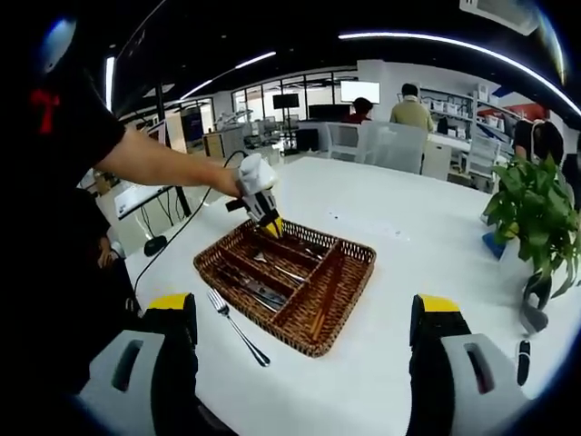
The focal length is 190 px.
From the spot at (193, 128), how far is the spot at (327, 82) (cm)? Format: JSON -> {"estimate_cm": 455.1}
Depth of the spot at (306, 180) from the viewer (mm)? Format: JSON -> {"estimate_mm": 890}
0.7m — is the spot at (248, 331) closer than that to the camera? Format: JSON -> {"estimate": true}
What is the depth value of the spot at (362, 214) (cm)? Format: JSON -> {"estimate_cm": 61.3}
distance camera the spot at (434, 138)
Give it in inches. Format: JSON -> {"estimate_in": 91.1}
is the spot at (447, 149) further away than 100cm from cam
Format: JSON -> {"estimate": true}
